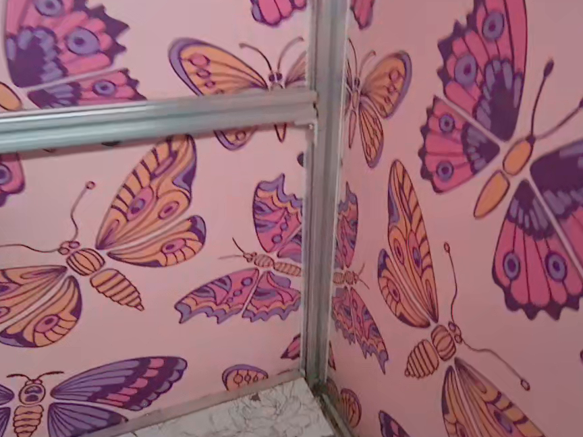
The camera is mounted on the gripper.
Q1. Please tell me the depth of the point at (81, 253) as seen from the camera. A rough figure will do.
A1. 55 centimetres

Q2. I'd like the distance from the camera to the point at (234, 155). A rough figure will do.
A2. 57 centimetres

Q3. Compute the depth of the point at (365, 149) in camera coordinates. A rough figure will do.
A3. 52 centimetres

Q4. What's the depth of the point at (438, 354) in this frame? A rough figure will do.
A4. 44 centimetres

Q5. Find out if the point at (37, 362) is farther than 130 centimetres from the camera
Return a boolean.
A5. False

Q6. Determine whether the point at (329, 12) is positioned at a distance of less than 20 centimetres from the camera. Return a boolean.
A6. False

